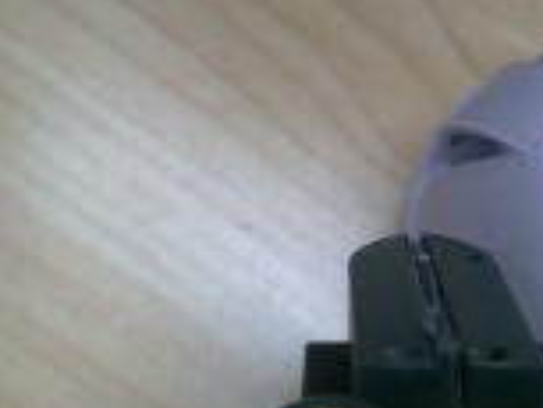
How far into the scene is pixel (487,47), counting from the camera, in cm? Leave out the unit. 15.9
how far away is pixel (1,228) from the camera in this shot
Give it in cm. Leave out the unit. 14.4
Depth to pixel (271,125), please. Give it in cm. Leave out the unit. 15.2
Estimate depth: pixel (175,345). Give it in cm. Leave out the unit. 13.6
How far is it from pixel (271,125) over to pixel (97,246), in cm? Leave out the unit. 4.0
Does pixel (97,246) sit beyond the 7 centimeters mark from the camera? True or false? True.
